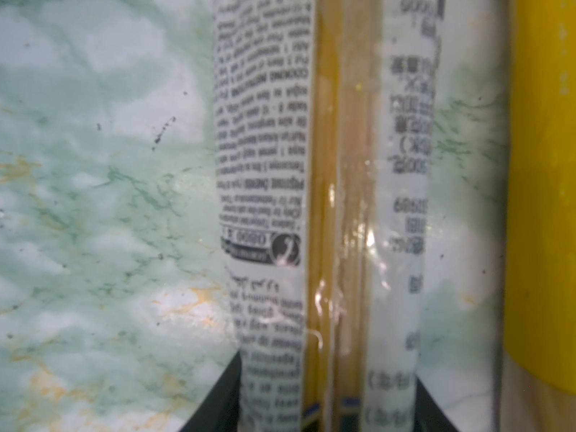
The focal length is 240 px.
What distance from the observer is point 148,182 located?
102mm

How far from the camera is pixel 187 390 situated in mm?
104

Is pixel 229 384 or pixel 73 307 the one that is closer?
pixel 229 384

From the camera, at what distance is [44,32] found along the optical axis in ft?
0.336

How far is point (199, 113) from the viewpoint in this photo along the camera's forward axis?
99mm

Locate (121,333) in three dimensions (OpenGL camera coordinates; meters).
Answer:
(-0.067, -0.045, -0.105)

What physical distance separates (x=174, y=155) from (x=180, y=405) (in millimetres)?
95

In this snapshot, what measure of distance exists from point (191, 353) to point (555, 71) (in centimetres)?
16.1

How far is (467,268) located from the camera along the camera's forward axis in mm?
92

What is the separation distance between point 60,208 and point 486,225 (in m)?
0.171

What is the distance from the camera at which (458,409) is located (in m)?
0.094

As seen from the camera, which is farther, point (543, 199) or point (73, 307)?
point (73, 307)

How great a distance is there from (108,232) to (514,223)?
0.510 feet

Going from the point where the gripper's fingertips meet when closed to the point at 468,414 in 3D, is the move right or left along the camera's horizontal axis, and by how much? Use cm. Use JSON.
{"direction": "right", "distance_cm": 6.5}

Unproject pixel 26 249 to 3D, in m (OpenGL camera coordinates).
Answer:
(-0.105, -0.012, -0.107)

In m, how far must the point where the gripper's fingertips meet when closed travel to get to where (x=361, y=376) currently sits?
0.041

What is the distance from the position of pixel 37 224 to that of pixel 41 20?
7.5cm

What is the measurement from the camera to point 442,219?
9.2cm

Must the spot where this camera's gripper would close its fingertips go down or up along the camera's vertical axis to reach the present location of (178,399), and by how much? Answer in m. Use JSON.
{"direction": "down", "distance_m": 0.021}

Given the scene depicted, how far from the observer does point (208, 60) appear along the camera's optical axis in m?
0.097

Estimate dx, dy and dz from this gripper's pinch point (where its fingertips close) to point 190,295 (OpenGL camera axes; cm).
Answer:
(-4.8, 1.9, -0.6)

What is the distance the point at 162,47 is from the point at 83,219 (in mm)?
71

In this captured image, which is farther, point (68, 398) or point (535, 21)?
point (68, 398)

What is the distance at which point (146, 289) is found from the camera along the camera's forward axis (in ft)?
0.340

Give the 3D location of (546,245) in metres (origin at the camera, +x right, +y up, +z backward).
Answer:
(0.084, -0.009, -0.072)
